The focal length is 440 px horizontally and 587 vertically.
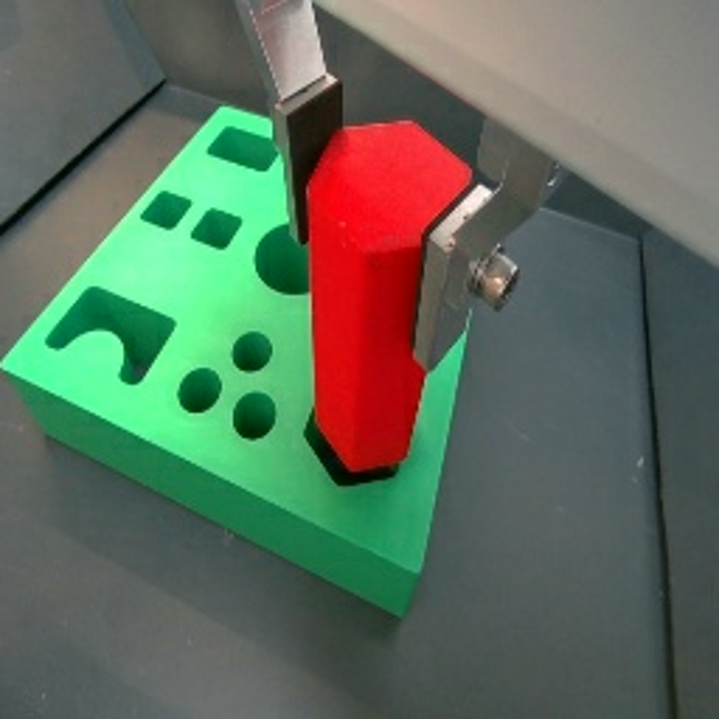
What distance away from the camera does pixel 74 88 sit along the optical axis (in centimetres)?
40.5

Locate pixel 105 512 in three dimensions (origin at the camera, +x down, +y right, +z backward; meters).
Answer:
(0.065, -0.138, -0.244)

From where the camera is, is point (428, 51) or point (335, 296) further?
point (335, 296)

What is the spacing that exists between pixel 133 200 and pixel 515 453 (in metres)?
0.34

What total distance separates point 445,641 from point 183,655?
12.9cm

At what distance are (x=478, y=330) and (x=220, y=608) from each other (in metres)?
0.22

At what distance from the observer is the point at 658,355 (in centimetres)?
31.1

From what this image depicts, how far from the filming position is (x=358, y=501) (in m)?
0.20

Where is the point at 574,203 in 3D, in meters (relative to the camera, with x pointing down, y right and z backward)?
(-0.106, 0.202, -0.394)

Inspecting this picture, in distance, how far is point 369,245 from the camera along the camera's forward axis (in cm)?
11.5

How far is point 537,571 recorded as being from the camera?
24.0 cm

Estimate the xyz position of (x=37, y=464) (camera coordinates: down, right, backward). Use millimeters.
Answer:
(47, -184, -255)

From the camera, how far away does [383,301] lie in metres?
0.13

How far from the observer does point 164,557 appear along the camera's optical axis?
0.23 metres

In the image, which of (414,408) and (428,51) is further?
(414,408)

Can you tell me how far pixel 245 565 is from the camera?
0.23m

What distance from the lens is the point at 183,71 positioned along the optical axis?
0.47m

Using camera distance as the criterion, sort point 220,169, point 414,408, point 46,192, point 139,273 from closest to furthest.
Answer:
point 414,408 < point 139,273 < point 220,169 < point 46,192

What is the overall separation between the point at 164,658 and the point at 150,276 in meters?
0.16

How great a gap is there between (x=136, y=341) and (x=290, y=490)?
143 mm

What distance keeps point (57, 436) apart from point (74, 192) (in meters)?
0.20

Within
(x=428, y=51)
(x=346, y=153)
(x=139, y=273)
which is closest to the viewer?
(x=428, y=51)

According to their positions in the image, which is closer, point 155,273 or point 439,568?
point 439,568
